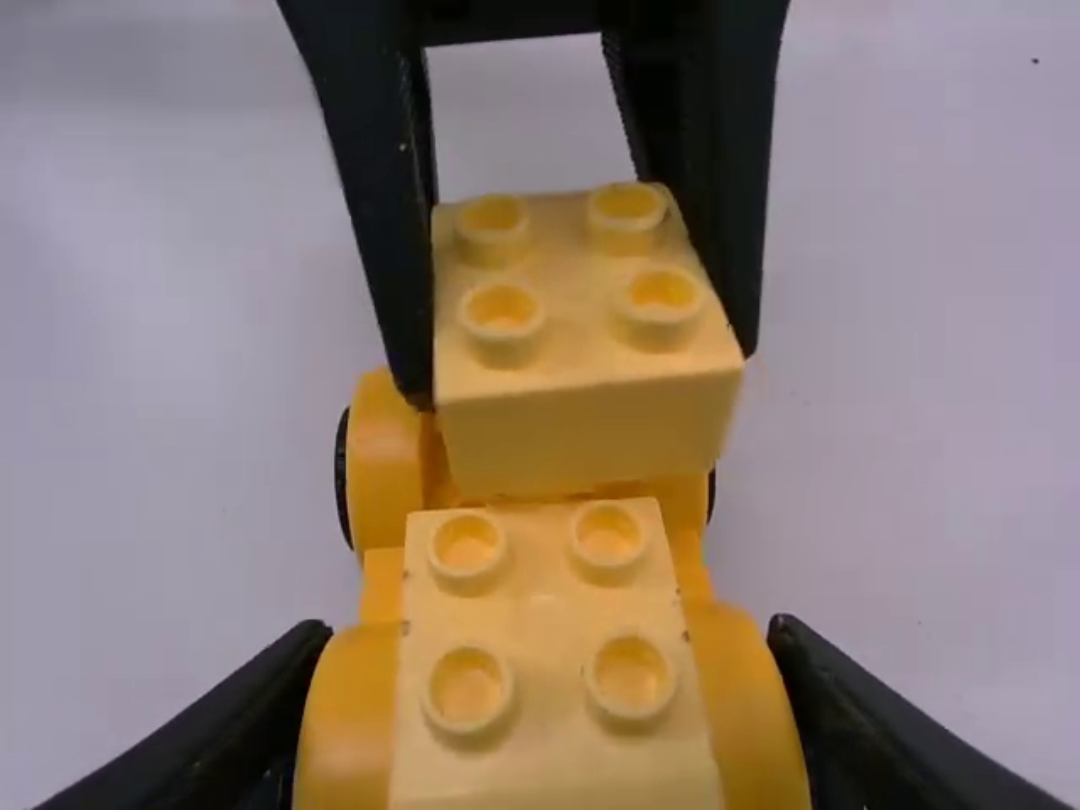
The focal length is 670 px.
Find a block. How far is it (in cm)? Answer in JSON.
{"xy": [591, 358], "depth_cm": 7.1}
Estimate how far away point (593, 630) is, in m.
0.071
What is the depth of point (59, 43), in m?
0.289
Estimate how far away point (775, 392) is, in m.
0.150
